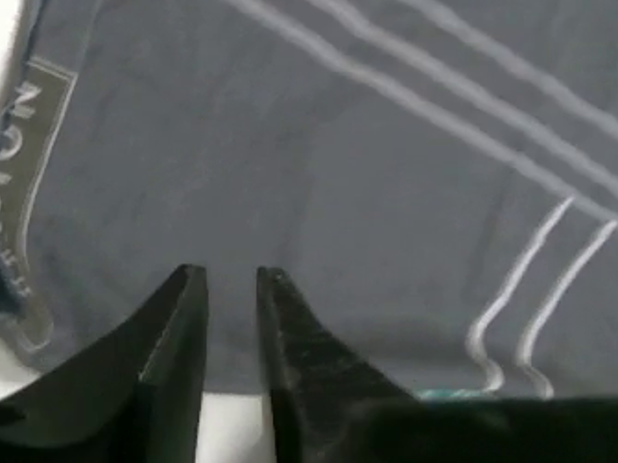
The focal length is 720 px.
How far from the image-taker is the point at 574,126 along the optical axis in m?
0.451

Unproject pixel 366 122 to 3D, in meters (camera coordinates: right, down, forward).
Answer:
(0.027, -0.053, 0.350)

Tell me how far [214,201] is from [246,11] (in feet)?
0.266

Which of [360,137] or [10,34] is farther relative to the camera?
[360,137]

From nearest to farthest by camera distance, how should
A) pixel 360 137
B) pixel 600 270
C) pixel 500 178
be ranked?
pixel 360 137 → pixel 500 178 → pixel 600 270

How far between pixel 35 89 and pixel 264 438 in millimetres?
187

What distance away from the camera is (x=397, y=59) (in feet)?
1.171

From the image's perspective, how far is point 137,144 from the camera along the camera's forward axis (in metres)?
0.277

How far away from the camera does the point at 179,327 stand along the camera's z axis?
0.106 meters

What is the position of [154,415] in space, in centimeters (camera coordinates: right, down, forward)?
(-1.7, 2.0, 7.9)

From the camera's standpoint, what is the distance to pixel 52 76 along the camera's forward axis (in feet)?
0.832

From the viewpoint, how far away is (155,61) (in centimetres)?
27.7

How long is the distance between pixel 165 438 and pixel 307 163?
0.817ft

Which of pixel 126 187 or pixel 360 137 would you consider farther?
pixel 360 137

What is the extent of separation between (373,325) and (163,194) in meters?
0.137

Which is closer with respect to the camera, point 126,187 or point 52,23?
point 52,23

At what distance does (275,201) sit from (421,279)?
0.105 m

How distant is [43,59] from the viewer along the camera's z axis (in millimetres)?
251

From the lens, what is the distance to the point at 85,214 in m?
0.268

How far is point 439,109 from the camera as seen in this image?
37.9 centimetres

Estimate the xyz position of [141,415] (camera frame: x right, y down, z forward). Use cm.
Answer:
(-1.7, 1.9, 7.4)

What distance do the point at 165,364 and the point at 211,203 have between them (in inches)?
8.38

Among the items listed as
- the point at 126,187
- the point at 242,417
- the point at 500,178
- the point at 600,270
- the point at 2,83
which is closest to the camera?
the point at 2,83
